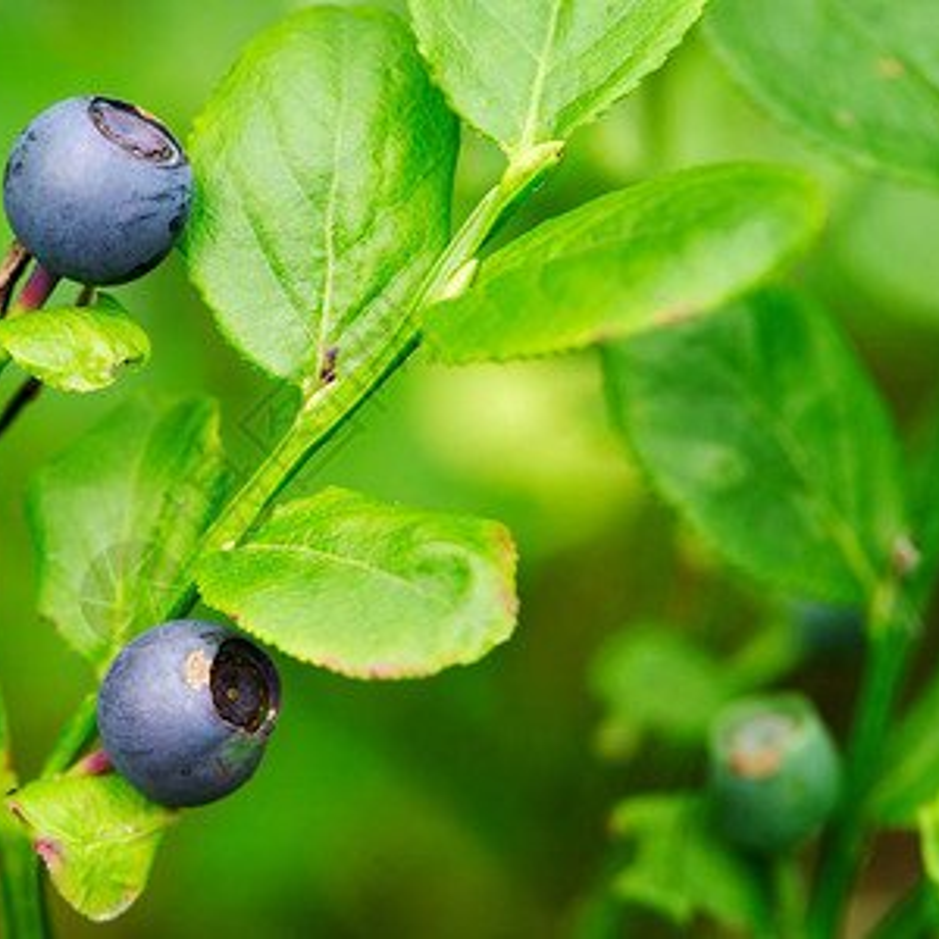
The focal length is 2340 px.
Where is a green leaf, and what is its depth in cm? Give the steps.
Position in the image: (630, 264)
Edge pixels: (427, 339), (818, 192)
Apparent span = √((818 - 427)² + (339 - 192)²) = 418 px
Physical span ≈ 1.5 cm
Distance from the camera = focal length × physical span / apparent span = 2340 × 1.5 / 418 = 8.4 cm
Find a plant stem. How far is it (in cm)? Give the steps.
Position in the image: (342, 399)
Edge pixels: (48, 762), (555, 142)
Apparent span = √((555 - 48)² + (762 - 142)²) = 801 px
Physical span ≈ 3.4 cm
Distance from the camera = focal length × physical span / apparent span = 2340 × 3.4 / 801 = 9.9 cm
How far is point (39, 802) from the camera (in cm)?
9.8
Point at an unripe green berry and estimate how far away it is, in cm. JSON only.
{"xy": [771, 771], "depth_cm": 13.2}
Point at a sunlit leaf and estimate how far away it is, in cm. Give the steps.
Position in the image: (370, 586)
Edge pixels: (201, 574), (514, 596)
Apparent span = √((514 - 201)² + (596 - 574)²) = 314 px
Physical span ≈ 1.2 cm
Distance from the camera = focal length × physical span / apparent span = 2340 × 1.2 / 314 = 8.9 cm
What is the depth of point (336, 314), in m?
0.10
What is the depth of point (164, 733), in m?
0.09
